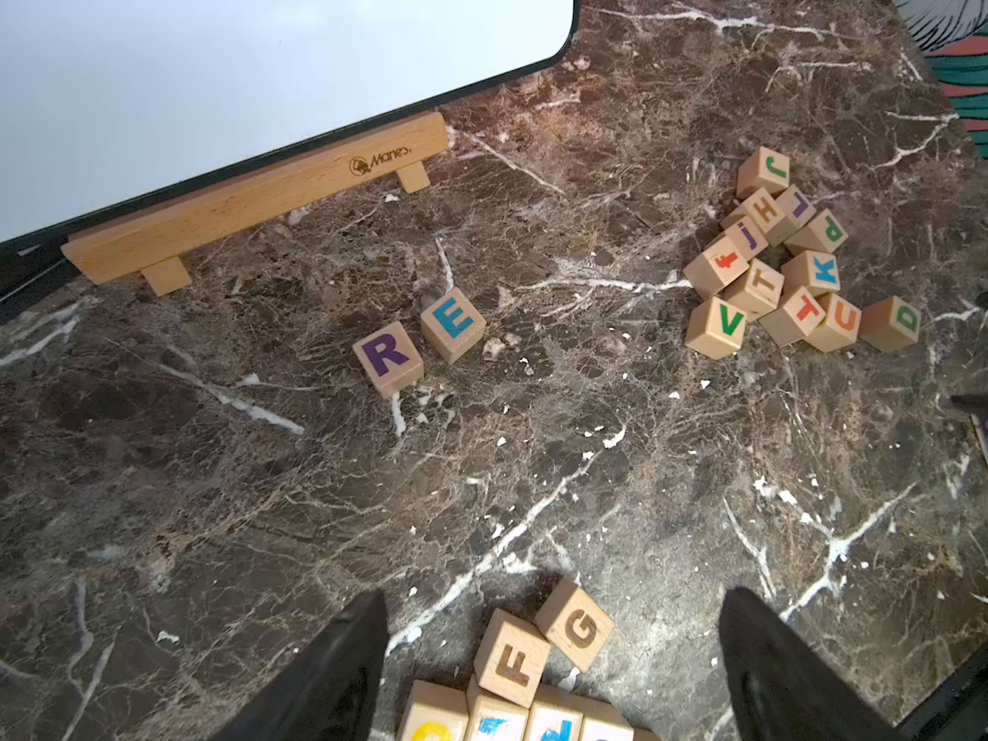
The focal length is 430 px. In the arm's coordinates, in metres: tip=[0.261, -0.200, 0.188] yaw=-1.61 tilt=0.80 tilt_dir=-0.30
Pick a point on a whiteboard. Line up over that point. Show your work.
Whiteboard: pixel (216, 84)
Going straight down, the gripper lands at: (473, 545)
Offset right in the image ≈ -0.138 m
Offset up in the image ≈ 0.198 m
Image right, in the arm's axes = (cos(yaw), sin(yaw)) = (cos(-1.61), sin(-1.61)) = (-0.039, -0.999)
Image up, in the arm's axes = (-sin(yaw), cos(yaw)) = (0.999, -0.039)
Move = offset right · image right + offset up · image up = -0.138 · (-0.039, -0.999) + 0.198 · (0.999, -0.039) = (0.203, 0.130) m
Target = tip + move = (0.261, -0.200) + (0.203, 0.130) = (0.464, -0.070) m
Length of the move = √(0.203² + 0.130²) = 0.241 m
Lined up already (within 0.02 m)? 0.241 ≥ 0.02, so no
